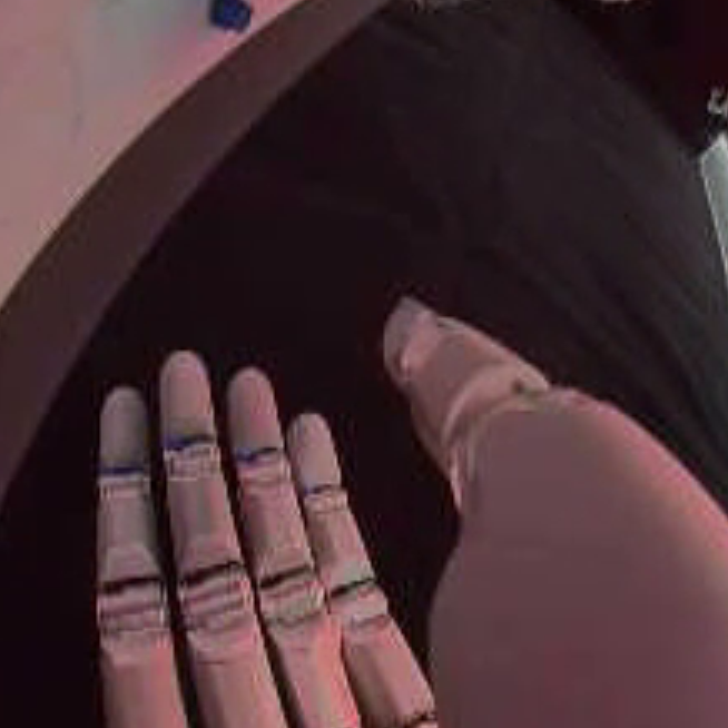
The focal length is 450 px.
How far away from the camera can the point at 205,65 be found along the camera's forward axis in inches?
11.12

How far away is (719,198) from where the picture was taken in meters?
2.256

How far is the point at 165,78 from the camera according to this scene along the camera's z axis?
24.6 cm

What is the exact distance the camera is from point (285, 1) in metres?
0.341

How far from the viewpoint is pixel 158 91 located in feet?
0.814

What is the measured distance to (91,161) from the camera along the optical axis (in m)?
0.218
